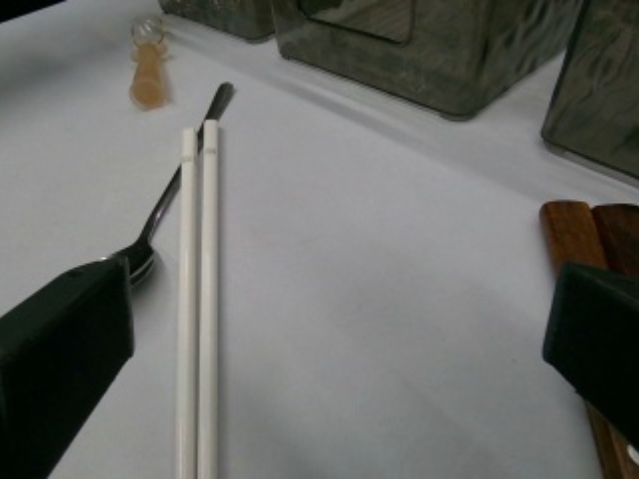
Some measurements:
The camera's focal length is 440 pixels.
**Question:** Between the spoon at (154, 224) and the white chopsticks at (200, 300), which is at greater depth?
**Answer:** The spoon.

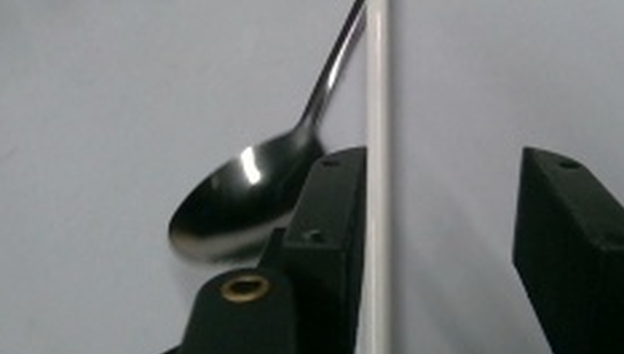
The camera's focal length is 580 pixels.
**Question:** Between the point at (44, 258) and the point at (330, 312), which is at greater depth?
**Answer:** The point at (44, 258).

